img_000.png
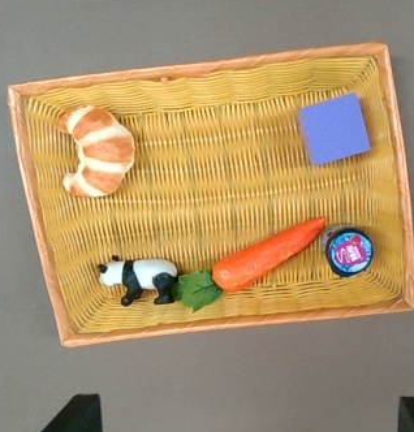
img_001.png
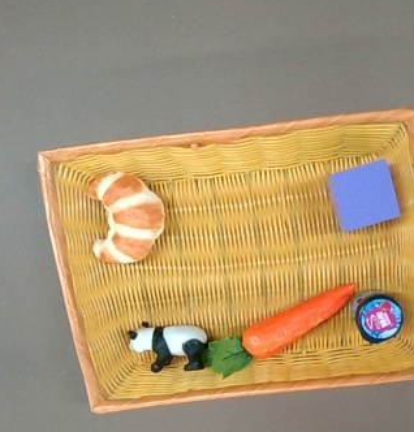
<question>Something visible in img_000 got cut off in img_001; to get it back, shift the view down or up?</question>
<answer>down</answer>
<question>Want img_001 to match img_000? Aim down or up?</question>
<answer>down</answer>
